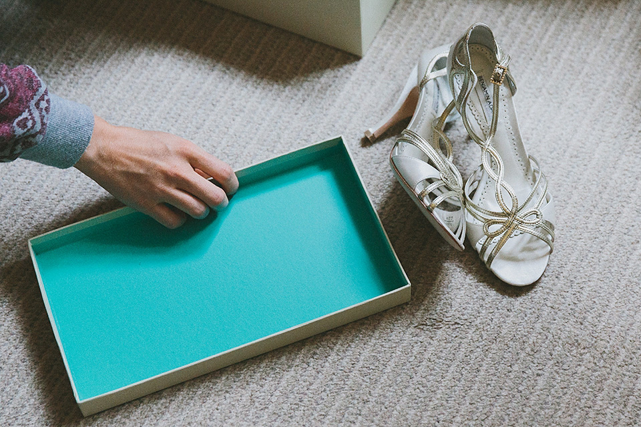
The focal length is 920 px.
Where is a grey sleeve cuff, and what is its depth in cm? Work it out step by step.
Pixel: (63, 134)
Endpoints: (45, 164), (81, 104)
Apparent span = sqrt((81 - 45)^2 + (164 - 104)^2) = 70 px
Actual span ≈ 5.7 cm
Distance = focal length * actual span / apparent span = 920 * 5.7 / 70 = 74.9 cm
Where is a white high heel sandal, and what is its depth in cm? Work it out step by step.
Pixel: (501, 167)
Endpoints: (471, 27), (523, 285)
Apparent span = sqrt((523 - 471)^2 + (285 - 27)^2) = 263 px
Actual span ≈ 23.2 cm
Distance = focal length * actual span / apparent span = 920 * 23.2 / 263 = 81.2 cm
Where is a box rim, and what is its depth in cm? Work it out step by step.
Pixel: (238, 348)
Endpoints: (57, 337), (385, 231)
Apparent span = sqrt((385 - 57)^2 + (337 - 231)^2) = 345 px
Actual span ≈ 30.2 cm
Distance = focal length * actual span / apparent span = 920 * 30.2 / 345 = 80.5 cm
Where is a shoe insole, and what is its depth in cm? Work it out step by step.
Pixel: (502, 135)
Endpoints: (478, 45), (509, 207)
Apparent span = sqrt((509 - 478)^2 + (207 - 45)^2) = 165 px
Actual span ≈ 14.9 cm
Distance = focal length * actual span / apparent span = 920 * 14.9 / 165 = 83.1 cm
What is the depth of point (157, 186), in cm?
78.6
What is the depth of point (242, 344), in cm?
77.5
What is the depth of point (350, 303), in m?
0.790
